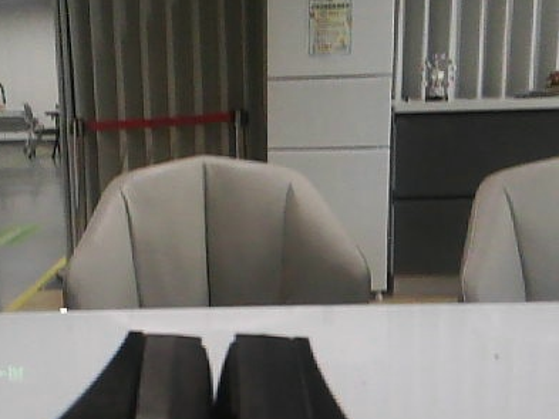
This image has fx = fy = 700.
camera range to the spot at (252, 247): 118.6cm
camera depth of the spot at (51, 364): 73.3cm
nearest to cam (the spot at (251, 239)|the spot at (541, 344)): The spot at (541, 344)
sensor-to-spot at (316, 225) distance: 115.8cm
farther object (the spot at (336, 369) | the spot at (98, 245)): The spot at (98, 245)
